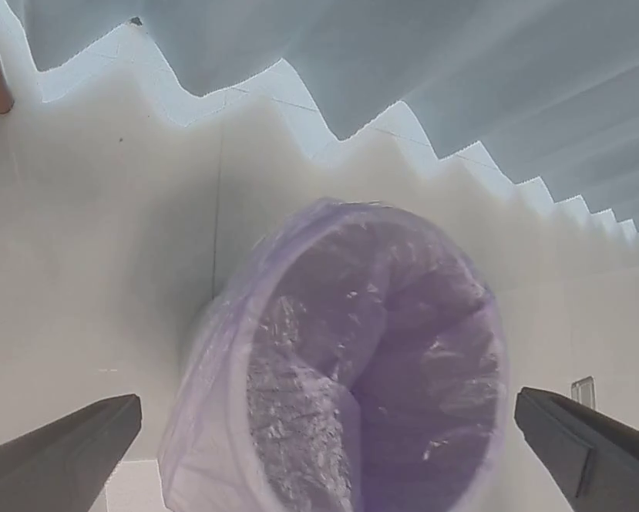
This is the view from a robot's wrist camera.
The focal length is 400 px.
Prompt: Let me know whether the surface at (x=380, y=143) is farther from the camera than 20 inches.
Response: Yes.

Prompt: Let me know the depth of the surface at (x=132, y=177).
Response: 41.6 centimetres.

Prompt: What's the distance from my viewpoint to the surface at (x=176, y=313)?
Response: 41.9 centimetres.

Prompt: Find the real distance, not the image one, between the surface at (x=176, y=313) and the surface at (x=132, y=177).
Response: 15.9 centimetres.

